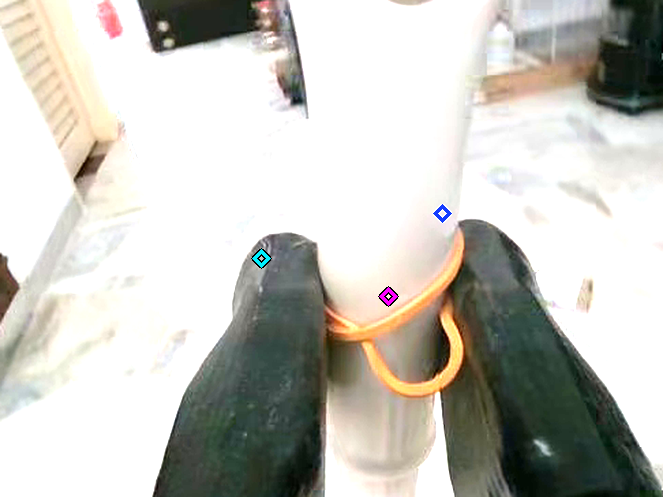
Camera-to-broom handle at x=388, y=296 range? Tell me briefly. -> 7.5 centimetres, roughly.
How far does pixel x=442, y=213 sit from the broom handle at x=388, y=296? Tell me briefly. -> Approximately 1.4 centimetres.
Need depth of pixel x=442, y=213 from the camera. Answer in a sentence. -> I'd estimate 7.1 centimetres.
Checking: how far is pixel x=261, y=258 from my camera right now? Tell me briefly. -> 8.2 centimetres, roughly.
